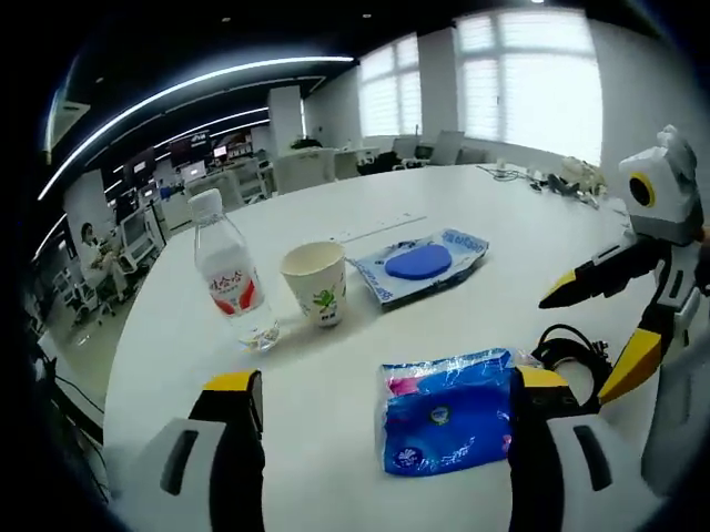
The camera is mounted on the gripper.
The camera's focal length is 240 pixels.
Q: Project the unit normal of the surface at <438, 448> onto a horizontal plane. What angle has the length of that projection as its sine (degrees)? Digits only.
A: 5
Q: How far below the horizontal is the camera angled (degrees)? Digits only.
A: 32
